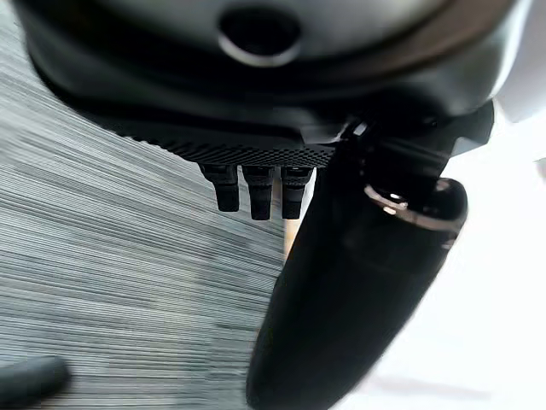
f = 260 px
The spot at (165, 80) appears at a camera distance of 4.5 cm.
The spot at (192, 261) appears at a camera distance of 67.0 cm.
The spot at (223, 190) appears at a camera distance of 16.2 cm.
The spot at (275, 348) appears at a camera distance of 6.7 cm.
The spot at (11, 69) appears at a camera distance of 54.3 cm.
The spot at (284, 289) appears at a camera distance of 6.6 cm.
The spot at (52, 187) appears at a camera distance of 53.2 cm.
